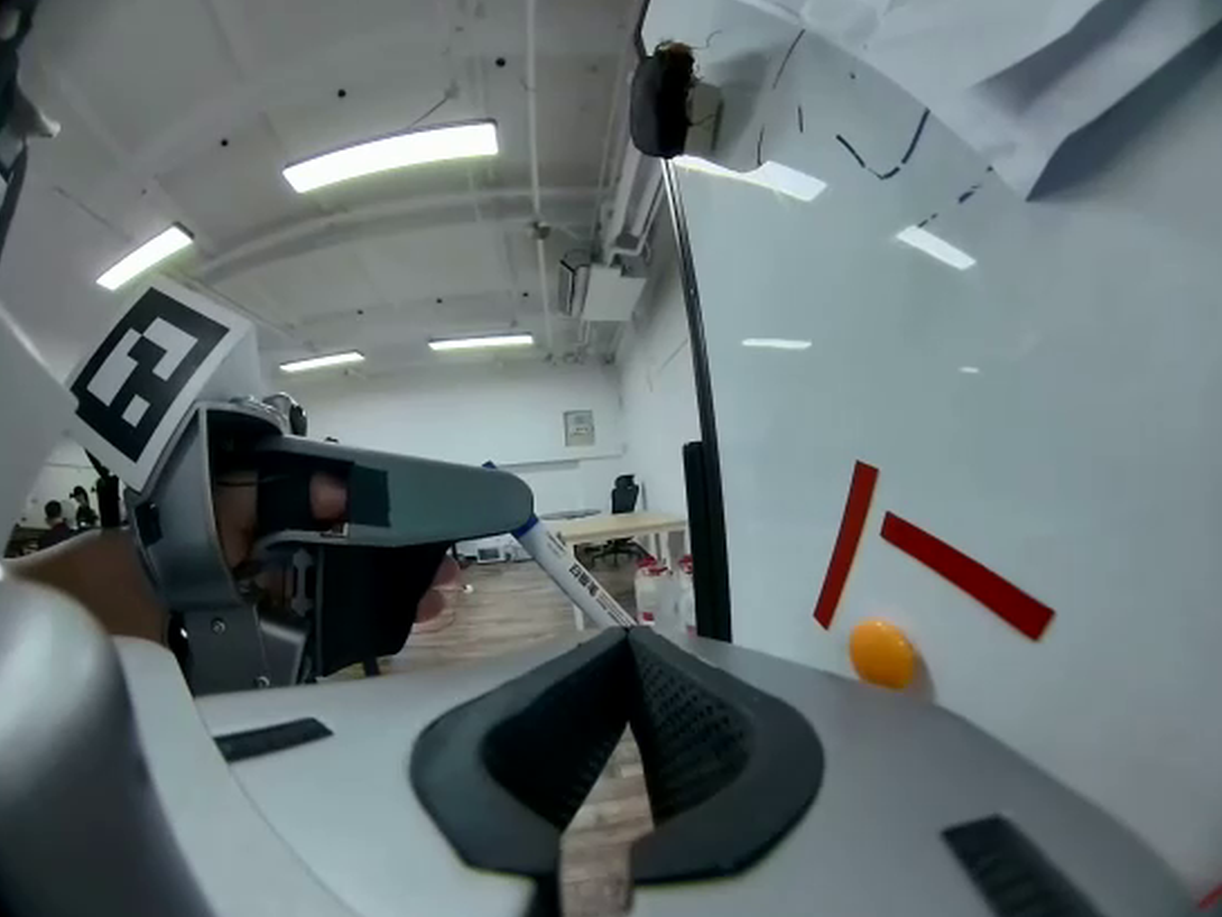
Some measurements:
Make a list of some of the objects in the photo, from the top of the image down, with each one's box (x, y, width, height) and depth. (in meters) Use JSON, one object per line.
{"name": "ceiling light", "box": [673, 155, 154, 47], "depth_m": 0.133}
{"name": "framed picture", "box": [563, 410, 31, 36], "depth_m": 4.398}
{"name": "red tape strip", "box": [814, 462, 65, 166], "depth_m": 0.114}
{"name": "black office chair", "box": [592, 473, 52, 88], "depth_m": 4.081}
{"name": "plastic bottle", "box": [635, 556, 31, 72], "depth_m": 2.210}
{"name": "orange round magnet", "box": [850, 619, 69, 72], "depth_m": 0.096}

